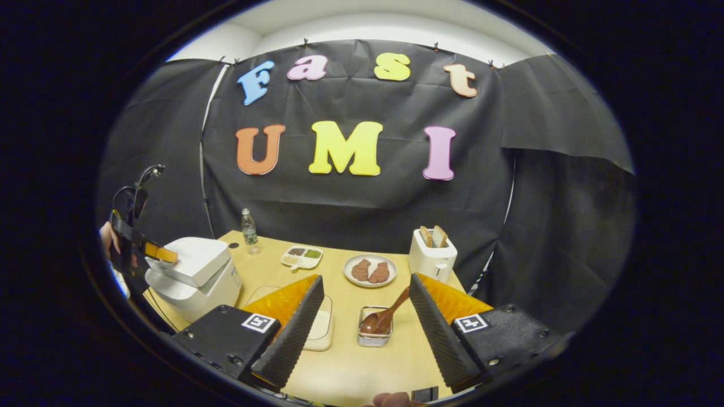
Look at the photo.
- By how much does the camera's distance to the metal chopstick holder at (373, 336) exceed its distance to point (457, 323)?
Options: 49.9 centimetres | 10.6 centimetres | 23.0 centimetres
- 23.0 centimetres
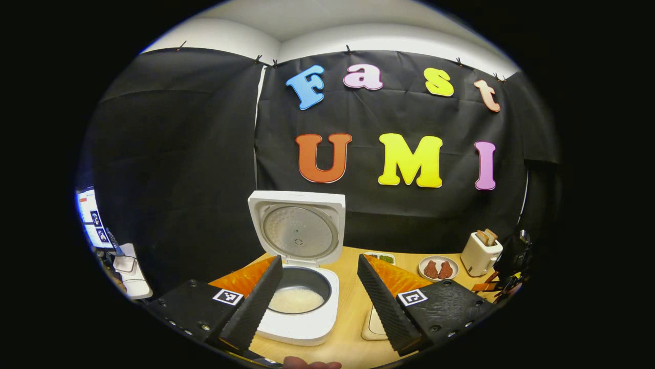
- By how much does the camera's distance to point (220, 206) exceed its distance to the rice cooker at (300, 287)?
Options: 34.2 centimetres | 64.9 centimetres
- 34.2 centimetres
